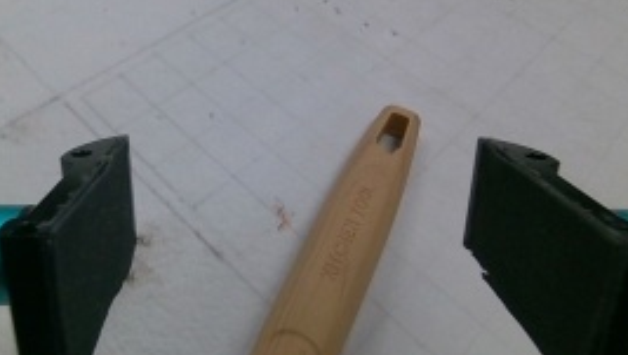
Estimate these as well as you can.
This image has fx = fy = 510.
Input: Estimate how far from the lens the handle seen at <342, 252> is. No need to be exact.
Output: I'd estimate 158 mm.
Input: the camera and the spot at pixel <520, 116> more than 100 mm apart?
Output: Yep.
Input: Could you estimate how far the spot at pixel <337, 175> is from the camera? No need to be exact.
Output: It's roughly 198 mm from the lens.
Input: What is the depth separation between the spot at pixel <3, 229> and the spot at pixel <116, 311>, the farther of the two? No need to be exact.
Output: by 89 mm
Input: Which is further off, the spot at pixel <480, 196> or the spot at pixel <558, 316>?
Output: Looks like the spot at pixel <480, 196>.
